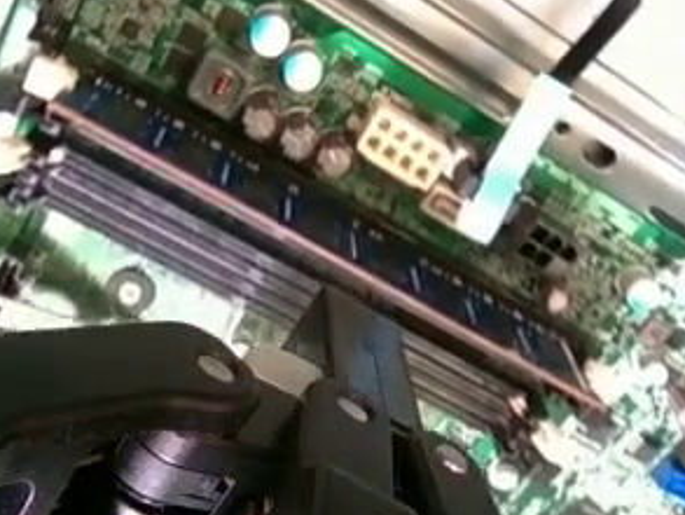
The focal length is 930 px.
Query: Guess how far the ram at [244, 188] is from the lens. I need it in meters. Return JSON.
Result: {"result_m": 0.191}
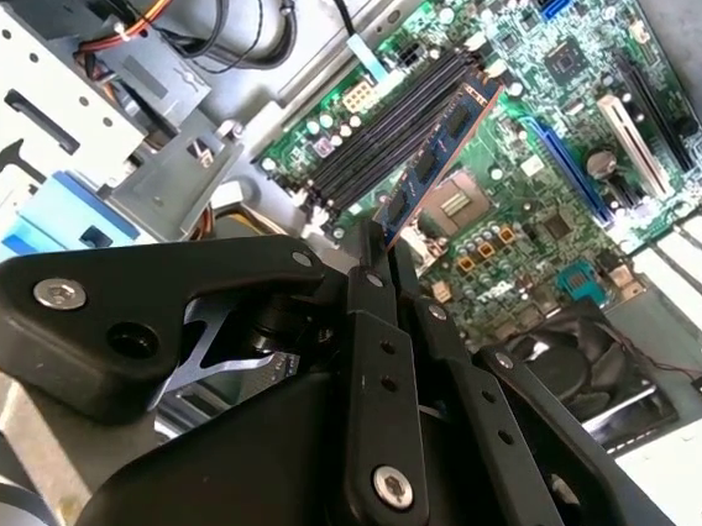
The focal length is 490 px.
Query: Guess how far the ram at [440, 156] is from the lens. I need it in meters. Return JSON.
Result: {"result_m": 0.144}
